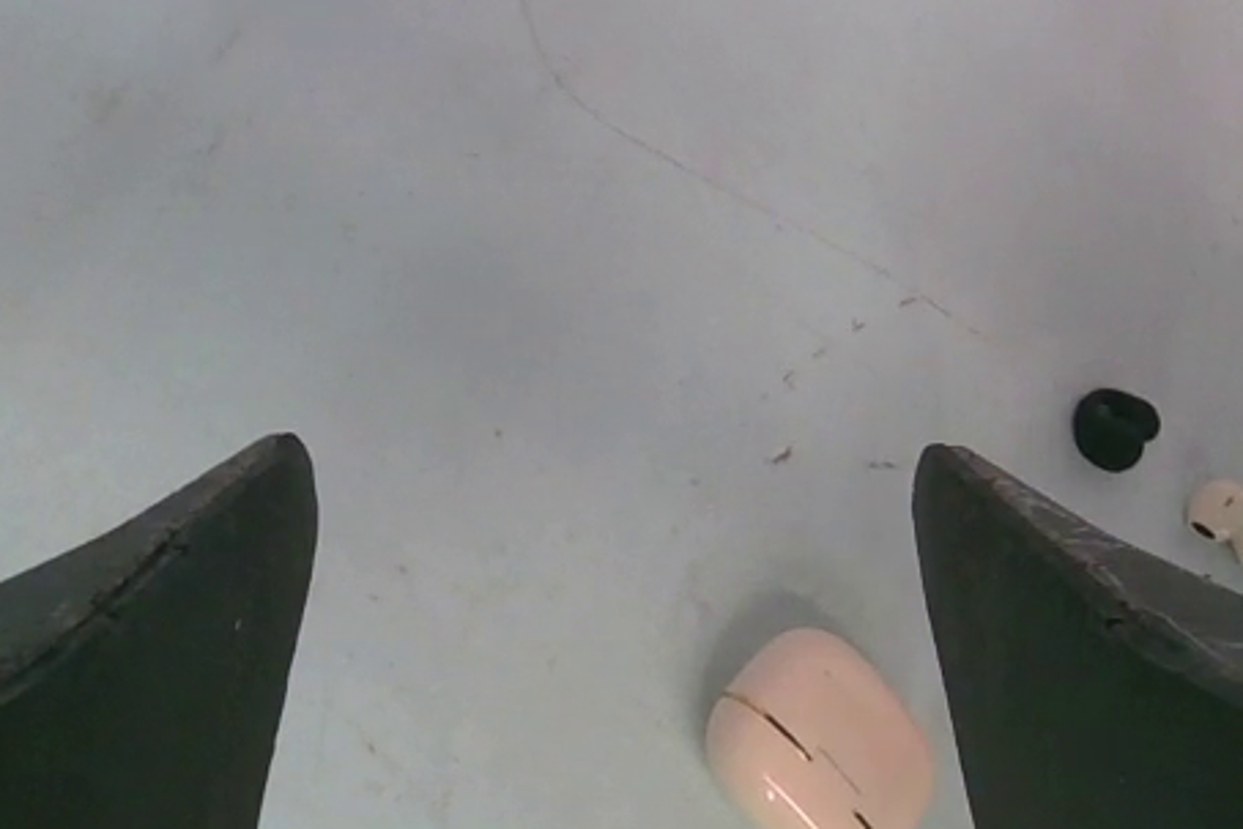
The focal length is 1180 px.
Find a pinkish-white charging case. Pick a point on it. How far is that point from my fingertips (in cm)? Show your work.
Where the fingertips would meet: pixel (604, 476), depth ≈ 14.9 cm
Pinkish-white charging case: pixel (814, 737), depth ≈ 25.5 cm
Forward = object depth - fingertip depth = 25.5 - 14.9 = 10.6 cm
Right of the fingertips ≈ 4.4 cm
Down from the fingertips ≈ 6.9 cm
Total distance = √(forward² + right² + down²) = √(10.6² + 4.4² + 6.9²) = 13.4 cm
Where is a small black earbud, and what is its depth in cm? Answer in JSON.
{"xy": [1121, 422], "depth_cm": 33.3}
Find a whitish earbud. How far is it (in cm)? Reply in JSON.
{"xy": [1216, 504], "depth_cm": 34.6}
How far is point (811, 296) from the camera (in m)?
0.31
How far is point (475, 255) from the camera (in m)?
0.28
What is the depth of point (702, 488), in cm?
28.5
